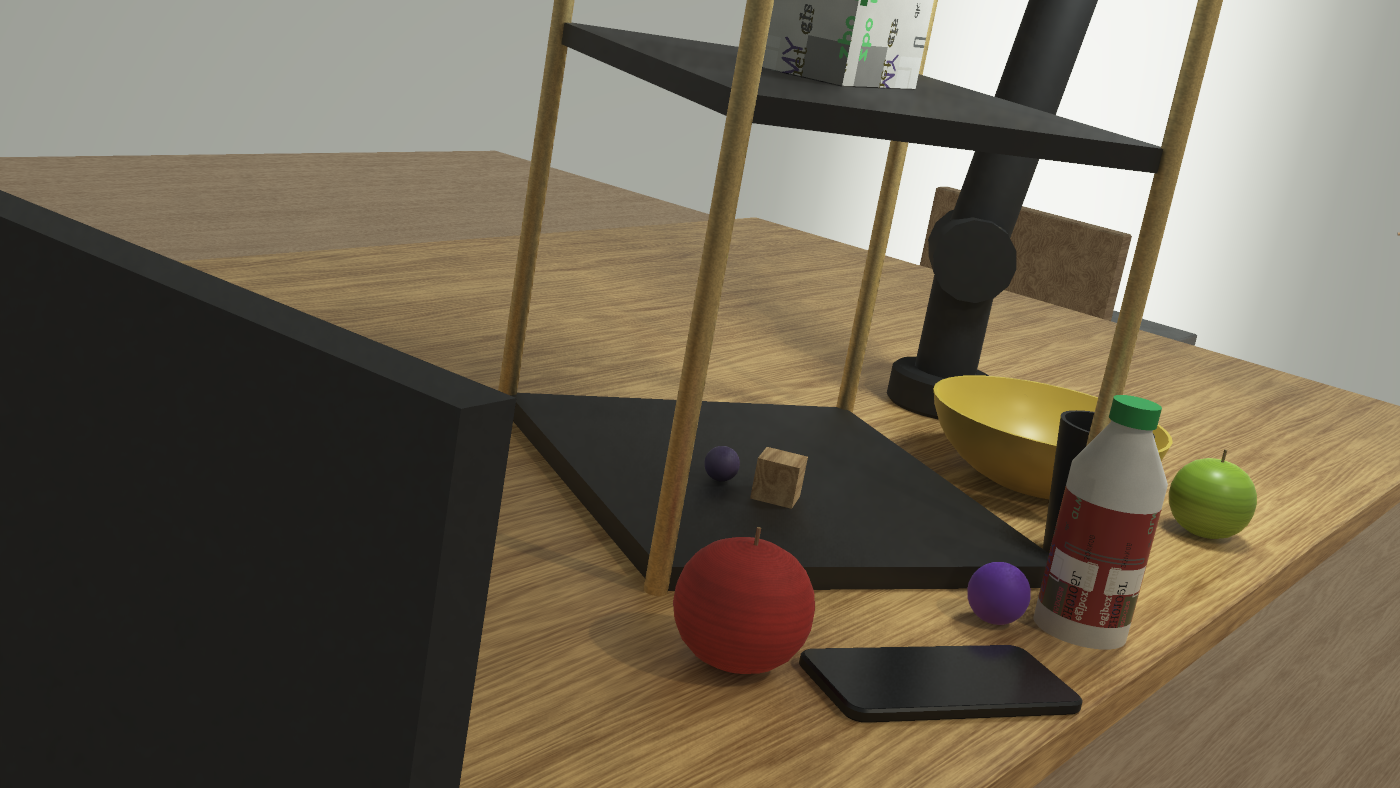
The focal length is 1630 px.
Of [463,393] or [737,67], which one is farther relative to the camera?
[737,67]

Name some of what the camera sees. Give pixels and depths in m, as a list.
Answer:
- bottle [1105, 531]: 1.006 m
- ball [998, 593]: 1.016 m

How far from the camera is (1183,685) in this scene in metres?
2.875

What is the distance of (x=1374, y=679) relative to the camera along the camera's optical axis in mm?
3057

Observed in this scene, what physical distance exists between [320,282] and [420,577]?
121.0 cm

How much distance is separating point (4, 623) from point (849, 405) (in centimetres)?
94.4

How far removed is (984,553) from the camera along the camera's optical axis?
1.114m

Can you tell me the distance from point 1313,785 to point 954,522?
1707 mm

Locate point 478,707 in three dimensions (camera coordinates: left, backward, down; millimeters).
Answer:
(111, -817, 157)

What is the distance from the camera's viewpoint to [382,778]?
428 mm

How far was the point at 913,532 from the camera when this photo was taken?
1.130 meters

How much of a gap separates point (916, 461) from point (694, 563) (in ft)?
1.433

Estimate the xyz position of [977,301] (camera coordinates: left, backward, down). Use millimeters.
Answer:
(-248, -1455, -83)

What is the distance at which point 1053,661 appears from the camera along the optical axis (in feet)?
3.270

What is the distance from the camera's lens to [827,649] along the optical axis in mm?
936

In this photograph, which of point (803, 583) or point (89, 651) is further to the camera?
point (803, 583)

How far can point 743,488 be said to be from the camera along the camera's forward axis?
1.157 meters

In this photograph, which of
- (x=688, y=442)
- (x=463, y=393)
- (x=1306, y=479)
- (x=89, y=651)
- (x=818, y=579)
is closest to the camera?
(x=463, y=393)
